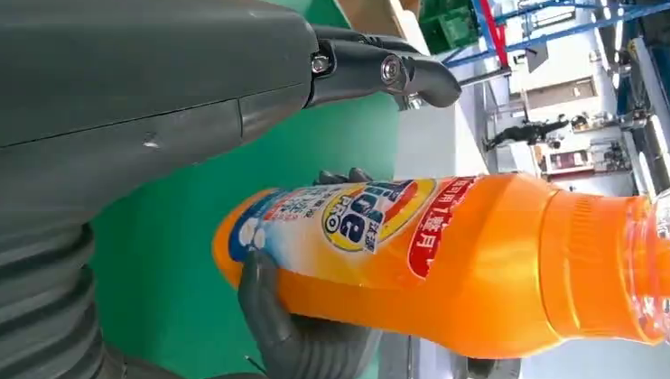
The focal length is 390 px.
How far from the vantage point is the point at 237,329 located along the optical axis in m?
0.45

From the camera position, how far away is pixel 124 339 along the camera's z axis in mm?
336

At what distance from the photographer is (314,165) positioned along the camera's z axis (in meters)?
0.63

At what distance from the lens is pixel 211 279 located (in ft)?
1.41

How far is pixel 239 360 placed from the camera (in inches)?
17.40
